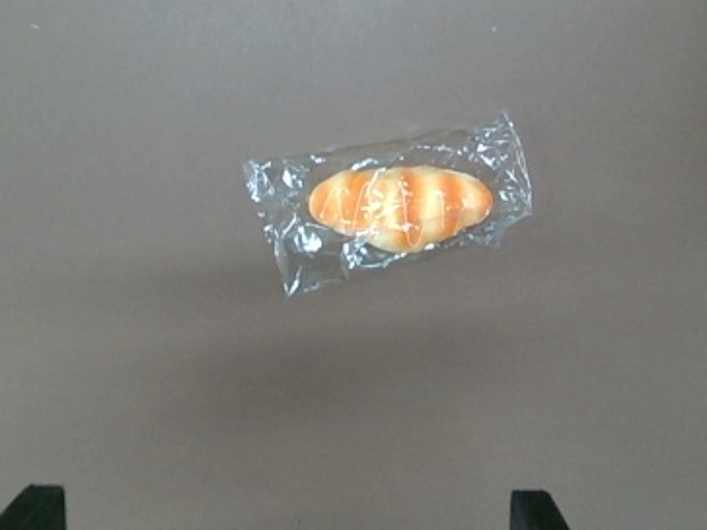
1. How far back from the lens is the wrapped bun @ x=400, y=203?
Depth: 20.7 inches.
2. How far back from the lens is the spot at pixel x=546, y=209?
Depth: 22.1 inches.
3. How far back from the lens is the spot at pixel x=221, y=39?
Depth: 20.6 inches.
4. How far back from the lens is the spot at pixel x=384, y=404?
Depth: 23.1 inches.
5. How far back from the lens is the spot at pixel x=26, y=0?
Depth: 20.1 inches.
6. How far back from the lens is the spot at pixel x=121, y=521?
Depth: 23.6 inches.
